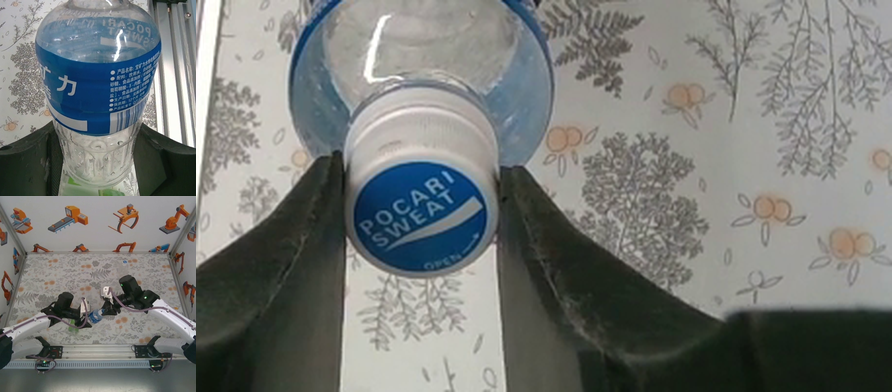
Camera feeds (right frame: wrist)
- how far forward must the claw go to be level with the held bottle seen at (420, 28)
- 37 millimeters
